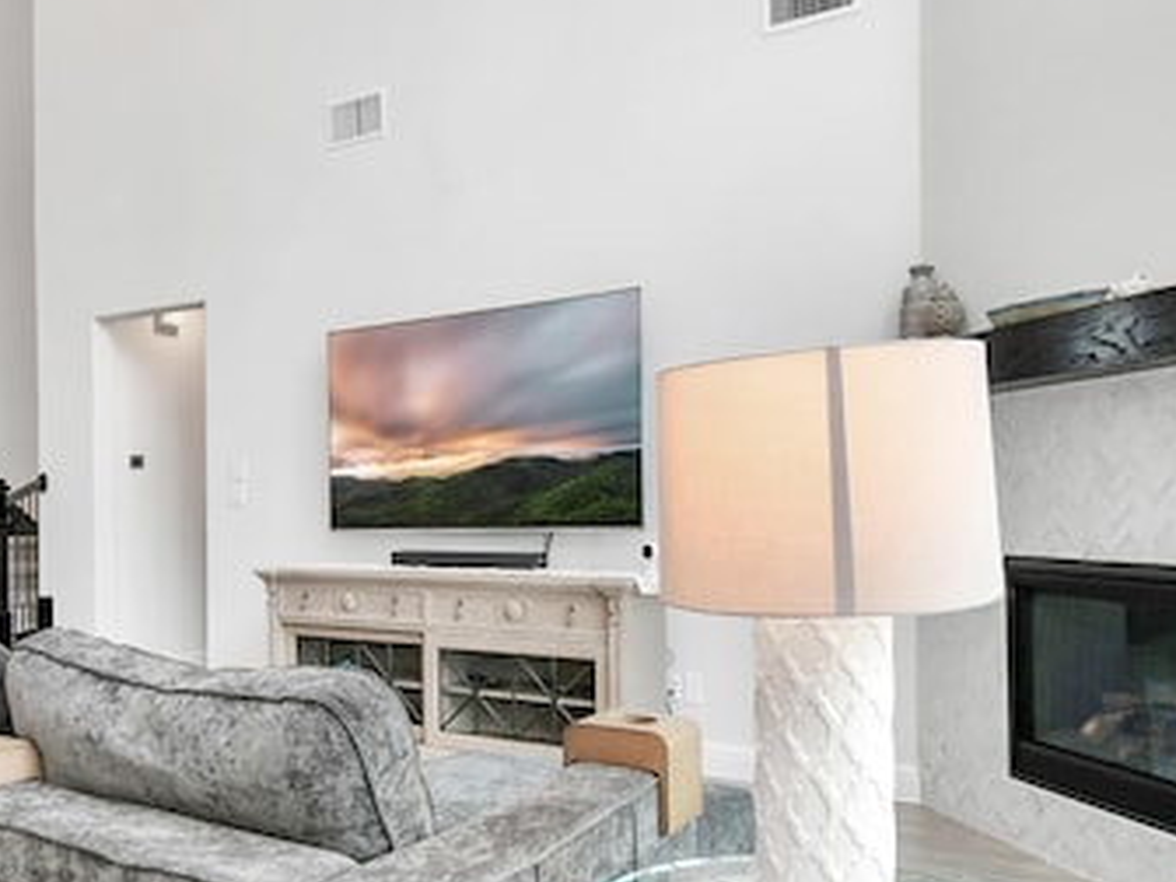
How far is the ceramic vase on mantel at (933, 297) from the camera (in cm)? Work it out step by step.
Opposite edges: (928, 263), (928, 338)
Physical span ≈ 24.7 cm
Apparent span = 338 - 263 = 75 px
Focal length ≈ 1060 px
Distance from the camera = focal length * physical span / apparent span = 1060 * 24.7 / 75 = 349.1 cm
